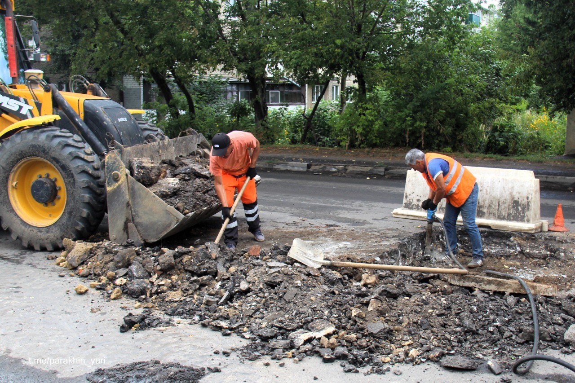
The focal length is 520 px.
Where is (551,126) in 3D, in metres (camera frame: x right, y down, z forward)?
(9.42, -2.33, 18.55)

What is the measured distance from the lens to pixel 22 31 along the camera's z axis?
15594mm

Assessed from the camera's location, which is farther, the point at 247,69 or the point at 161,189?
the point at 247,69

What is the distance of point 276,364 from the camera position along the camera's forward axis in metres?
3.76

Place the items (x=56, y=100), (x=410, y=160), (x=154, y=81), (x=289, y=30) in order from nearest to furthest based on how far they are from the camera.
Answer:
(x=410, y=160) → (x=56, y=100) → (x=289, y=30) → (x=154, y=81)

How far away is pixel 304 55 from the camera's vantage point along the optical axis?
44.2 ft

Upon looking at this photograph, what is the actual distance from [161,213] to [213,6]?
35.4 feet

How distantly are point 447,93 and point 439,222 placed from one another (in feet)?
29.4

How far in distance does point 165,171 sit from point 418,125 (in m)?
9.53

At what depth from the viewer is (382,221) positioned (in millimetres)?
7691

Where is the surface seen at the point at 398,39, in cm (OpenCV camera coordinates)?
(289, -395, 1352)

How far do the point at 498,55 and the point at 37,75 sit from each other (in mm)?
9665

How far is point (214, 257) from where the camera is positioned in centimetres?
543

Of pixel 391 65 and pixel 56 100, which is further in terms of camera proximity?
pixel 391 65

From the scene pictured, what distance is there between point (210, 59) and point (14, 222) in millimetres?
9419

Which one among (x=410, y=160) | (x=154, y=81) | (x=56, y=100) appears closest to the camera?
(x=410, y=160)

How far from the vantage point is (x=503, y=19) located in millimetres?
20969

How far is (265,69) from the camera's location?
15586mm

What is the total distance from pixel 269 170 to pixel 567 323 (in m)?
9.78

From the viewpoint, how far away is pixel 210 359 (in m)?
3.84

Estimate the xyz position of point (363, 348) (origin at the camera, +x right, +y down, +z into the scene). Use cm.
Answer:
(57, 118, 393)

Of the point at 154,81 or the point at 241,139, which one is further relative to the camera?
the point at 154,81

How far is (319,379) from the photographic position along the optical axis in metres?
3.55
